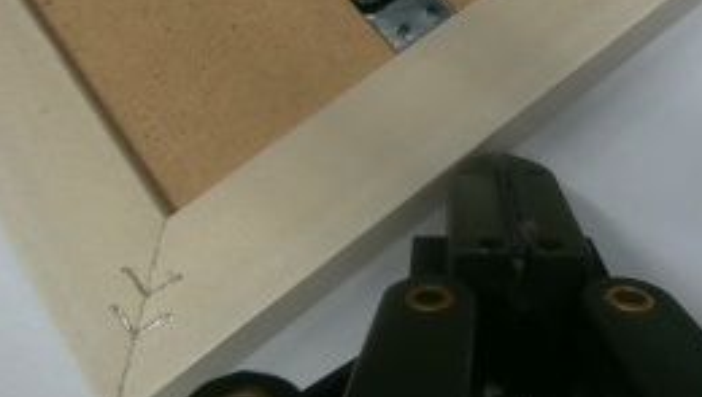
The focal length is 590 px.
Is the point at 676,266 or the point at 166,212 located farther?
the point at 166,212

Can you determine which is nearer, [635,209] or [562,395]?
[562,395]

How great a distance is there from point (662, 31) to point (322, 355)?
11.9 centimetres

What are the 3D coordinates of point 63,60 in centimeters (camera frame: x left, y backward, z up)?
(8.1, -17.9, 4.0)

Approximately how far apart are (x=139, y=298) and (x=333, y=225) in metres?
0.04

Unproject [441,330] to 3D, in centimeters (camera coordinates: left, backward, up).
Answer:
(-1.0, -6.5, -1.5)

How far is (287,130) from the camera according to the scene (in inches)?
6.16

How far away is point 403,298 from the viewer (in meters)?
0.07

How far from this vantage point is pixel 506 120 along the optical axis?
0.12 meters

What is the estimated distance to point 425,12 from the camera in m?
0.16

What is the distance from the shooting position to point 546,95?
12.3cm

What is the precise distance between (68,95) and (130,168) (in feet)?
0.11

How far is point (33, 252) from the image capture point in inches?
5.88

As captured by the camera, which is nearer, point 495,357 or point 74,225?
point 495,357

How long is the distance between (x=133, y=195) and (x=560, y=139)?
0.350ft

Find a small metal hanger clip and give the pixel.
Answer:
(400, 4)

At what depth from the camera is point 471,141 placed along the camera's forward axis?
119mm

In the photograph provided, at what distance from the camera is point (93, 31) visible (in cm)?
18.1
